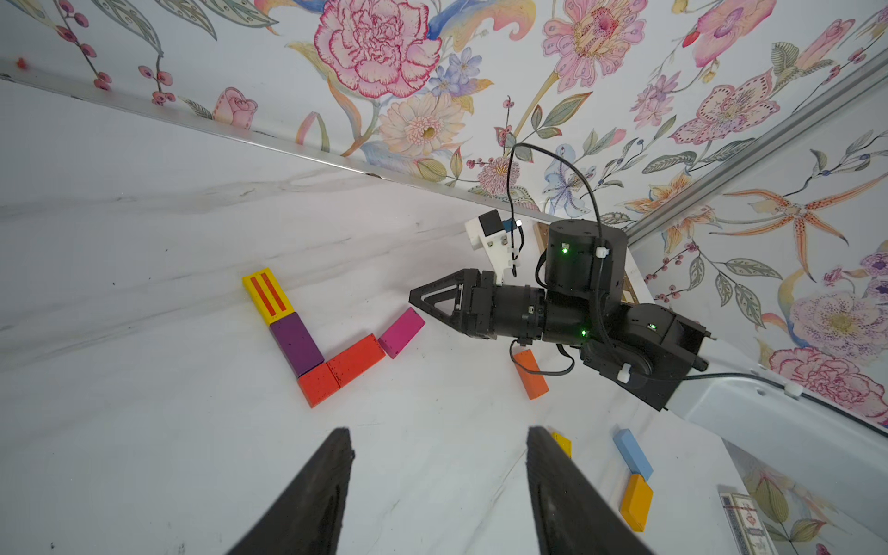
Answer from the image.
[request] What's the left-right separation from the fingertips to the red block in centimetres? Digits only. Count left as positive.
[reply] +9.1
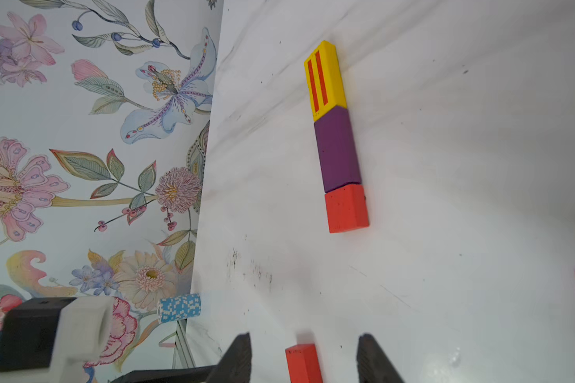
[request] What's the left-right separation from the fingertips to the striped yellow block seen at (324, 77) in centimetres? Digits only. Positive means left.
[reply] -1.7
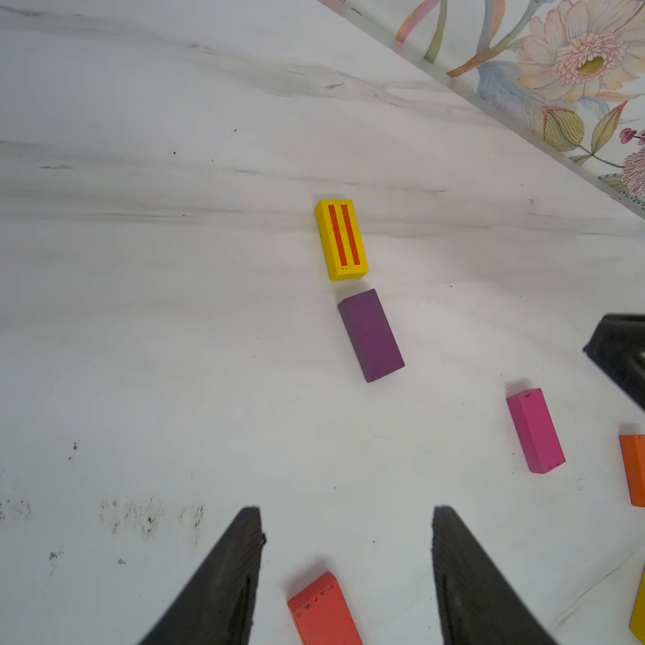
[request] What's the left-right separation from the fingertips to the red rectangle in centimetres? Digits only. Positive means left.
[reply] +1.2
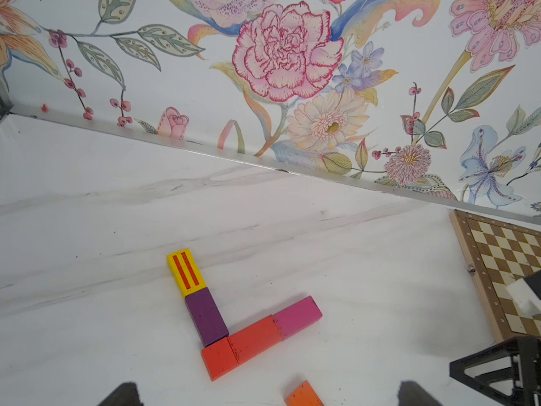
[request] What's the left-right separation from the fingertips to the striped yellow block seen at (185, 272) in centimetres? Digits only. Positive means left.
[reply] +10.2
